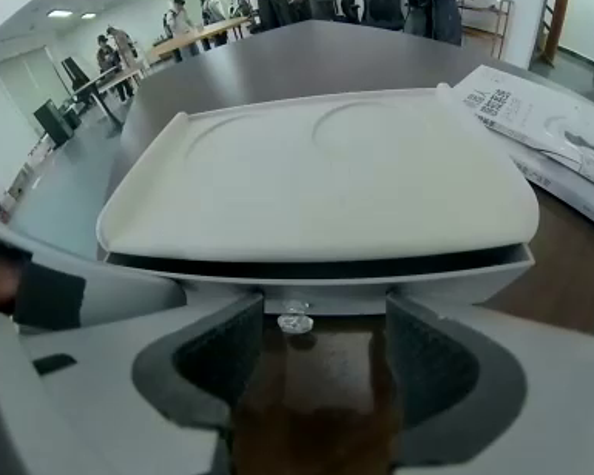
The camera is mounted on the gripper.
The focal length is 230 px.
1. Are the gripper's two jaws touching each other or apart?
Apart
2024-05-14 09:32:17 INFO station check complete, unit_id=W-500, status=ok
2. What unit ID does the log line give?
W-500
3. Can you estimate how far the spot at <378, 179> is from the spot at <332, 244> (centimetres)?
4.6
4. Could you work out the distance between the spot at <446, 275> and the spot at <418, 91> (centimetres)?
14.9
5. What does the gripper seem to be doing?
It seems to be reaching toward a small, clear, shiny object in front of a white item on the table.
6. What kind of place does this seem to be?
It looks like a large indoor workspace or office with tables and people in the background.
